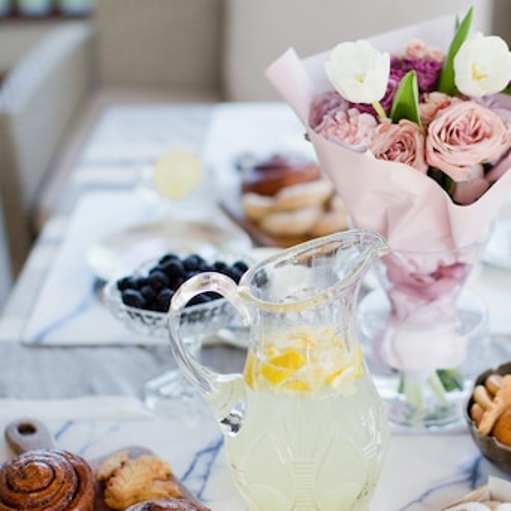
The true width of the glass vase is 12 centimetres.
